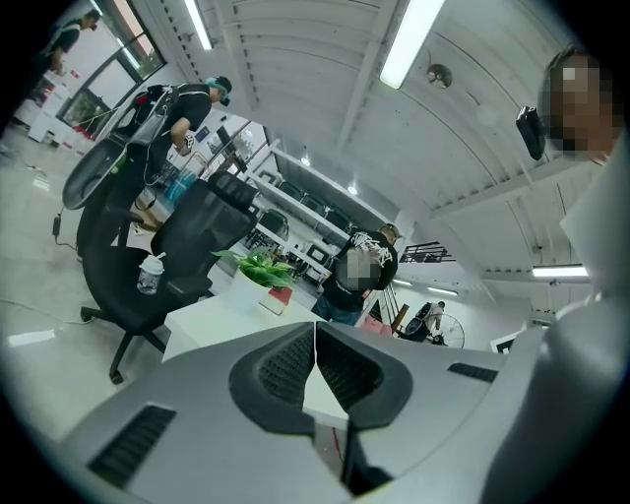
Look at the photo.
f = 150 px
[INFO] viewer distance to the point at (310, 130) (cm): 221.3
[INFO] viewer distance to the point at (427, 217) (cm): 227.6
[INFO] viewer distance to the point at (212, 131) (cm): 312.0
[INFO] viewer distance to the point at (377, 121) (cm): 149.7
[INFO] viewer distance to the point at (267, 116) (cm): 222.5
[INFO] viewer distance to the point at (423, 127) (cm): 119.3
